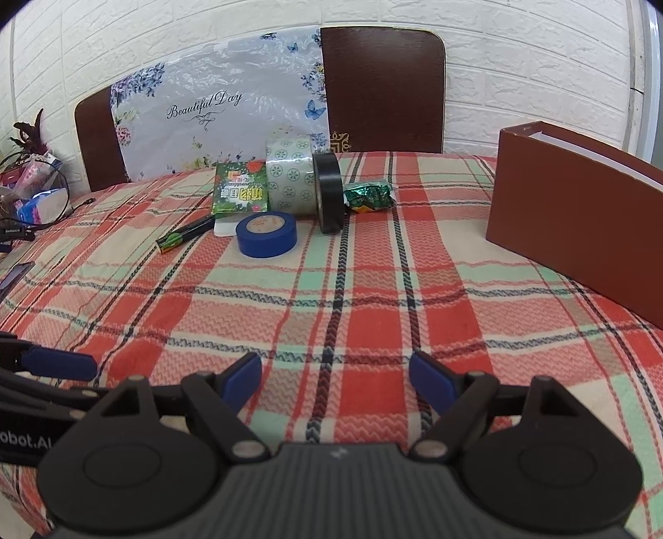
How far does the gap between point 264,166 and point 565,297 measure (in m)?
0.306

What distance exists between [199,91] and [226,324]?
501mm

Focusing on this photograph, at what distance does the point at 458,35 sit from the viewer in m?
0.378

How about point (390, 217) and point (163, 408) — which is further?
point (390, 217)

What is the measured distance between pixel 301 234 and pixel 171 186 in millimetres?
305

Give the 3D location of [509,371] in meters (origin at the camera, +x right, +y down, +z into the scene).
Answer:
(0.093, 0.047, 0.146)

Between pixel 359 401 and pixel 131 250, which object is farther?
pixel 131 250

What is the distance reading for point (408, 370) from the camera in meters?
0.144

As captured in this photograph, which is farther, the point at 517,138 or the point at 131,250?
the point at 131,250

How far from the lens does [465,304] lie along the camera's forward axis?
19.4 cm

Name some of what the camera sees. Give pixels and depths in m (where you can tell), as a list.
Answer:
- green-and-black marker (185,239): 0.285 m
- patterned clear tape roll (290,178)
- tall brown box (580,216): 0.177 m
- black tape roll (330,191): 0.247 m
- flowered plastic bag (216,116): 0.481 m
- blue tape roll (266,233): 0.257 m

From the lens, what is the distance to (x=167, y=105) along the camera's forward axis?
462 mm

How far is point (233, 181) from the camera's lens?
0.961 ft

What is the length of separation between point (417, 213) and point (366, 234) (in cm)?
7.2

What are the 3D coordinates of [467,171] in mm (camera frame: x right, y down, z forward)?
(183, -165, 394)

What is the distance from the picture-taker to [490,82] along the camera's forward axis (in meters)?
0.423

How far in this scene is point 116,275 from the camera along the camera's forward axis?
24.9 centimetres

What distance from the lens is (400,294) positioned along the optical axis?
0.211m
